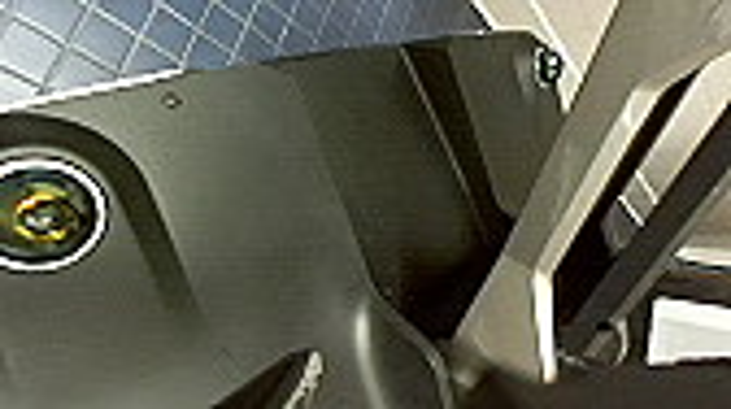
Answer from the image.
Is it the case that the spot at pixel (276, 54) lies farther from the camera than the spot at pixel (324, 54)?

yes

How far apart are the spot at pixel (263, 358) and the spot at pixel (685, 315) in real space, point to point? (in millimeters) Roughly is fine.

1247

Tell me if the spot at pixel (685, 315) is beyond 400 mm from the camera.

yes

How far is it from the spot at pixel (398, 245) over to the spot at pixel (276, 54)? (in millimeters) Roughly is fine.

367

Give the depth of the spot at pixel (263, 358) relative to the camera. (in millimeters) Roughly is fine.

250

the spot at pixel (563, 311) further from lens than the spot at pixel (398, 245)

no

